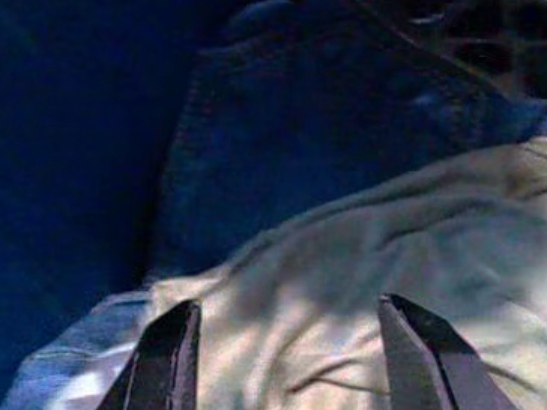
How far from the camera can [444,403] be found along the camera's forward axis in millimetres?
84

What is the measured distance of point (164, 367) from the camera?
86mm

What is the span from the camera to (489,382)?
0.280ft

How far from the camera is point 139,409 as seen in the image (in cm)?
7.8

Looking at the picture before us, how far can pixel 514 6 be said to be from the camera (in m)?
0.092

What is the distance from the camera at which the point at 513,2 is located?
92 mm

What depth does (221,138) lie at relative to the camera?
1.160 ft

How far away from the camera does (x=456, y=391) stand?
0.275ft

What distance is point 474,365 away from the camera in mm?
88
